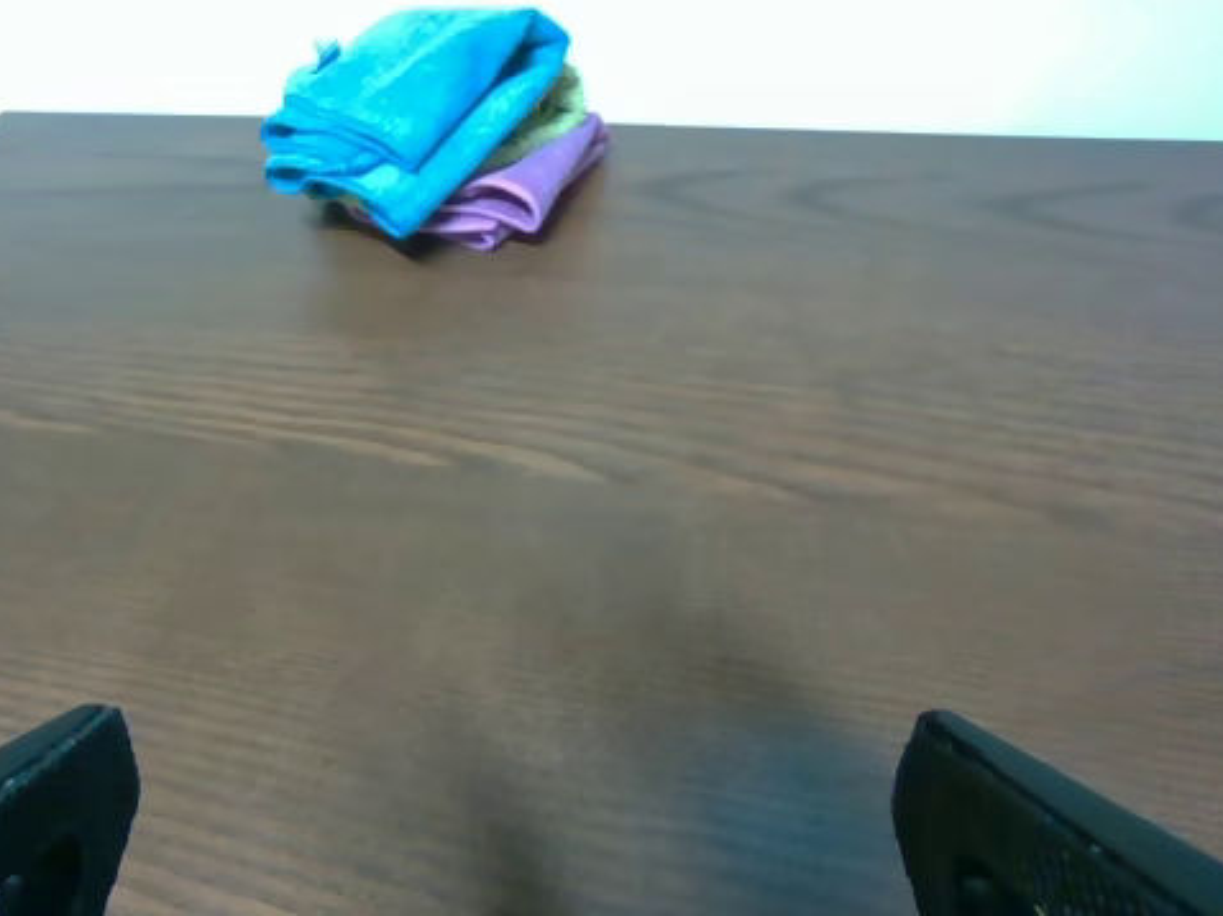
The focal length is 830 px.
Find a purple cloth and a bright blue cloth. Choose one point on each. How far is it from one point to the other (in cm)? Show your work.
Purple cloth: pixel (505, 200), depth ≈ 44.1 cm
Bright blue cloth: pixel (408, 101), depth ≈ 40.2 cm
Difference in the image plane ≈ 6.0 cm
Depth difference = 44.1 − 40.2 = 3.9 cm
Total distance = √(difference in the image plane² + depth difference²) = √(6.0² + 3.9²) = 7.2 cm
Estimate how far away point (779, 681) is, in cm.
25.8
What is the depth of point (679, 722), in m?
0.25
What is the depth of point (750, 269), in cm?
43.4
